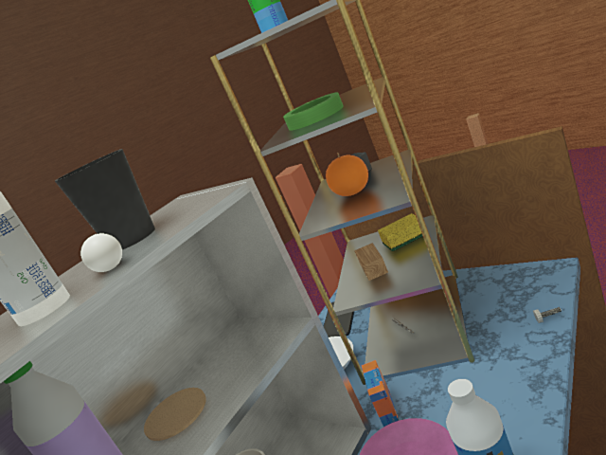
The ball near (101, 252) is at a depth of 0.539 m.
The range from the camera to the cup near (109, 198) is 0.599 m.
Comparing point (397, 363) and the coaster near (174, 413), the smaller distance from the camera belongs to the coaster near (174, 413).
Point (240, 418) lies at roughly 0.631 m from the camera.
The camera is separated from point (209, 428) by 0.620 m.
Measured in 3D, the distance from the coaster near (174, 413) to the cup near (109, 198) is 0.302 m.
